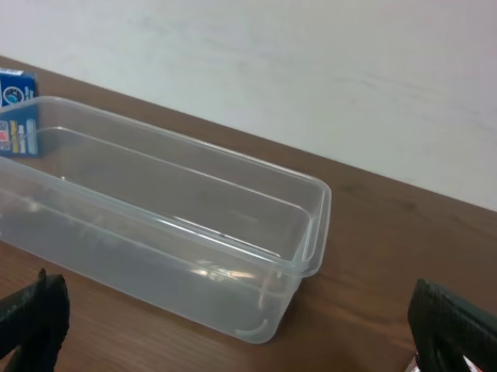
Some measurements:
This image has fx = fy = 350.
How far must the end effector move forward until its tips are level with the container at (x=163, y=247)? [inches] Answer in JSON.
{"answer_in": 5.2}
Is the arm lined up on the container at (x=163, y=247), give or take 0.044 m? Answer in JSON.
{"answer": false}
